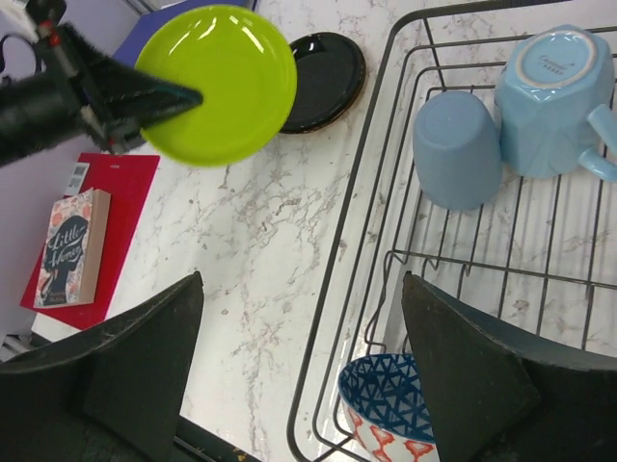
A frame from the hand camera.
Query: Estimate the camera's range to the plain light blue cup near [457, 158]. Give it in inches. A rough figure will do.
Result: 11 in.
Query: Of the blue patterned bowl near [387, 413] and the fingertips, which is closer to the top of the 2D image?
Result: The fingertips.
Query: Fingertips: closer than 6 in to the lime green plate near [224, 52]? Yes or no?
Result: No.
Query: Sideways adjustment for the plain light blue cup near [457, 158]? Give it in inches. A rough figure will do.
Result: Right: 5 in.
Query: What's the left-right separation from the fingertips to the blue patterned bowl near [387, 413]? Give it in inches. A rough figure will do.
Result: Right: 3 in.
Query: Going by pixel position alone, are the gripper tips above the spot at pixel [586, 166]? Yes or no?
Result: No.
